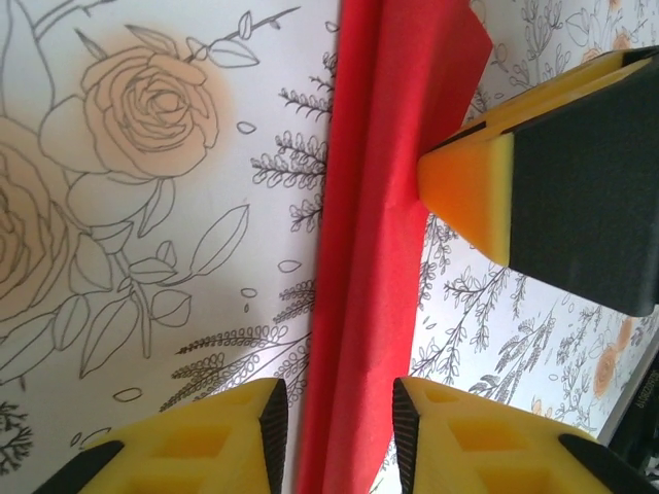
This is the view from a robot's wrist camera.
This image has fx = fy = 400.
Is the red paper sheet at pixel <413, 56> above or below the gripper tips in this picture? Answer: Above.
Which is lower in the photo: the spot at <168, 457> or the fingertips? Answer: The spot at <168, 457>.
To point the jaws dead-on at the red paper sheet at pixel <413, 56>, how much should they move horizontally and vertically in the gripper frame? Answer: Right by 2.1 centimeters, then up by 7.1 centimeters.
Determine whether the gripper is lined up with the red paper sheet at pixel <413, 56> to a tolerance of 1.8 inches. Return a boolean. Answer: False
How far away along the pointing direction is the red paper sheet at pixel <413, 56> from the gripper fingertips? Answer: 5.8 centimeters.
